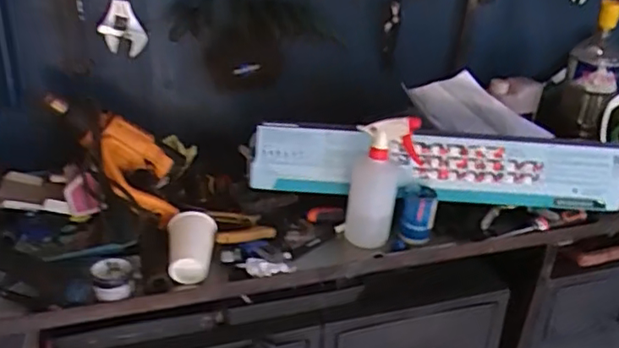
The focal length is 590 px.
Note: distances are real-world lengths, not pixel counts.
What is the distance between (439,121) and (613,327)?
54.7cm

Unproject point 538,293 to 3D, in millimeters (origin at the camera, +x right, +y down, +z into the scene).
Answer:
(417, 218, 1083)

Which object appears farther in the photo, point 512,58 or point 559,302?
point 512,58

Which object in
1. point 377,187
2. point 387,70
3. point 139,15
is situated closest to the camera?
point 377,187

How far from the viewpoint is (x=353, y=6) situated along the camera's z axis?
106.4cm

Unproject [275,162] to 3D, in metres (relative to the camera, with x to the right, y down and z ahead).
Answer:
(-0.057, -0.019, 0.983)

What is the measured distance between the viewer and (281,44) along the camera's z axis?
1.067 m

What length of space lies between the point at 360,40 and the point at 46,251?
644 mm

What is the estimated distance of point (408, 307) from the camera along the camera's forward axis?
992 millimetres

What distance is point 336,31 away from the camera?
1.057 m

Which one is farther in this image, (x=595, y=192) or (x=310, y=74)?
(x=310, y=74)

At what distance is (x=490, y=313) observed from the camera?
3.504 feet

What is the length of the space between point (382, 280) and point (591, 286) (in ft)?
1.432

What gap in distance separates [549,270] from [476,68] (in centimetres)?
45.2

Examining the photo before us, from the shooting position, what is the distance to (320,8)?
3.442 feet

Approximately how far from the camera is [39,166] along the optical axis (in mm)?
1034

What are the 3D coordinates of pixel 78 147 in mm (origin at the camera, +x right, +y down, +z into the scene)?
(-393, -45, 1009)

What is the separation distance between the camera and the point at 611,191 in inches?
39.31

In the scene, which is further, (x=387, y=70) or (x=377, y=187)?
(x=387, y=70)

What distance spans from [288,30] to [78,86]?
373mm

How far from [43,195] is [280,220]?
39.8 centimetres

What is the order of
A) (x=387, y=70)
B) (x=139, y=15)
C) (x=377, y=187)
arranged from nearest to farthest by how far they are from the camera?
(x=377, y=187) < (x=139, y=15) < (x=387, y=70)

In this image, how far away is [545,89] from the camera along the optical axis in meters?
1.292
